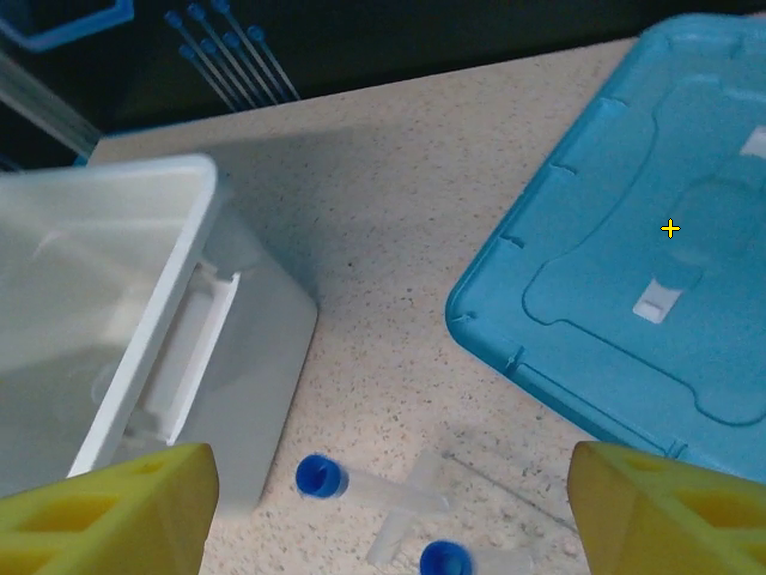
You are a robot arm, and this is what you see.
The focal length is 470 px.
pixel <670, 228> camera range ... 0.32 m
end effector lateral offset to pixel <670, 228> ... right: 0.20 m
